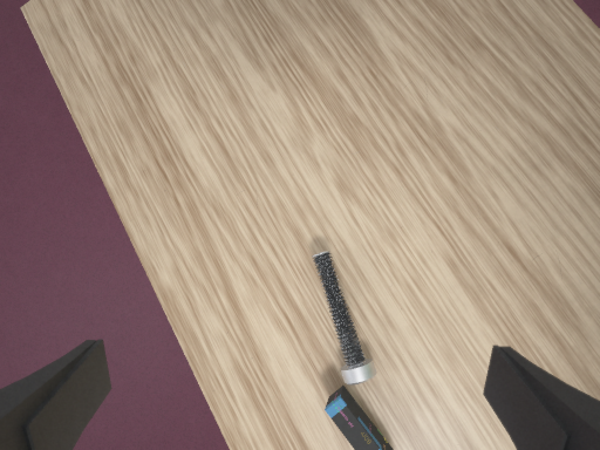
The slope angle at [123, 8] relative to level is 0 degrees.
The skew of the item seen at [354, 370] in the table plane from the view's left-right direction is 73 degrees.
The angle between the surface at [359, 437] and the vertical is 90 degrees.
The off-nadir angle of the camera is 13 degrees.
